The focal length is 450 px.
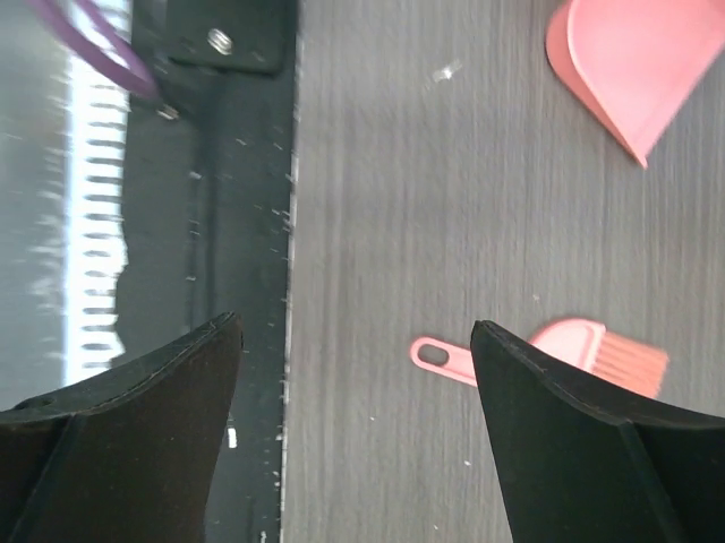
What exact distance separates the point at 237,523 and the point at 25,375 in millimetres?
156

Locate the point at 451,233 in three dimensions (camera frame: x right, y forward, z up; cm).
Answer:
(5.9, 30.3, 2.6)

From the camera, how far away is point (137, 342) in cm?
26.6

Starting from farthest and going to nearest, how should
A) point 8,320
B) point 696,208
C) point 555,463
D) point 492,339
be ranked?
point 696,208, point 8,320, point 492,339, point 555,463

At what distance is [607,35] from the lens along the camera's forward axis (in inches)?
12.61

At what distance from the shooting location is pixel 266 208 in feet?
0.91

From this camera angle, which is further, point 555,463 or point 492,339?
point 492,339

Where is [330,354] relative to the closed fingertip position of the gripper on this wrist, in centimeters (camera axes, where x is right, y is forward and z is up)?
(-1.9, 14.1, -3.7)

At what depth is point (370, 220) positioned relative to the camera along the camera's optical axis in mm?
293

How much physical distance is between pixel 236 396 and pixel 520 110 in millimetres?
272

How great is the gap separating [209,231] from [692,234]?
13.98 inches

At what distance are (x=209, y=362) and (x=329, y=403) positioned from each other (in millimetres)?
186

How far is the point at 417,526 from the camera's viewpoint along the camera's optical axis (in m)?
0.30

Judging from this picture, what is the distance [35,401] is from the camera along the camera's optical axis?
0.08m

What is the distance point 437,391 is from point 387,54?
22.9cm

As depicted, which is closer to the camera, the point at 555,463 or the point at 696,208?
the point at 555,463

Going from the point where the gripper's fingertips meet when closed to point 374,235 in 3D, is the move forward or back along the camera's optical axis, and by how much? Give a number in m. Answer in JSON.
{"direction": "forward", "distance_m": 0.144}

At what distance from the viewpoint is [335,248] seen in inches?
11.37

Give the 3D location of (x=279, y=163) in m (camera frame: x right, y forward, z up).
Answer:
(-0.054, 0.279, 0.068)

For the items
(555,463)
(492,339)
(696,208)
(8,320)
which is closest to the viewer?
(555,463)

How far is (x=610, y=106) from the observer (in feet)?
1.06

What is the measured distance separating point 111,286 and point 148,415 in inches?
8.23

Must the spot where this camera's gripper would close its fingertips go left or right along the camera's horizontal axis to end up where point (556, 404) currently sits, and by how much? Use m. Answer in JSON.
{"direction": "right", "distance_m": 0.039}

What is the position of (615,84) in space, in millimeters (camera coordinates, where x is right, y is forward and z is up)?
(185, 323, 137)

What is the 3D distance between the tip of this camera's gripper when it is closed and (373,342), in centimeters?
14.9

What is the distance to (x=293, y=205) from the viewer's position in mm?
283

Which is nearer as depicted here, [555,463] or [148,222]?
[555,463]
